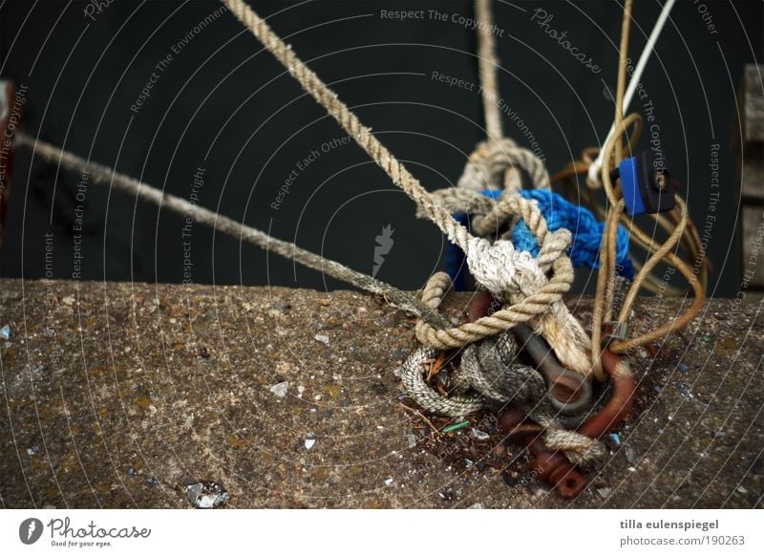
Input: Estimate how far from the lens the blue rope seen at (x=555, y=222) is. In feet, please. Tell me briefly.
Output: Estimated at 5.1 feet.
Input: How much does the rusty metal fitting seen at (x=545, y=360) measure along its longest side? In feet, please. Tell me briefly.
Output: Somewhere around 0.8 feet.
Input: How far from the camera would you say the twisted rope knot seen at (x=498, y=167) is? In feet, please. Tell me briefly.
Output: Depth: 5.9 feet.
Input: Would you mind estimating how wide the blue rope seen at (x=555, y=222) is? In feet, please. Tell me briefly.
Output: Maybe 0.5 feet.
Input: The rusty metal shackle seen at (x=542, y=455) from the blue rope seen at (x=555, y=222), distance? In feet, please. Tell me briefly.
Output: Looks like 1.4 feet.
Input: Which of the rusty metal fitting seen at (x=545, y=360) or the thin rope seen at (x=230, y=228) is the shorter distance from the camera? Tell me briefly.
Output: Closer: the rusty metal fitting
Input: Quick one: depth of the rusty metal shackle seen at (x=542, y=455)? In feet, please. Tell me briefly.
Output: 4.5 feet.
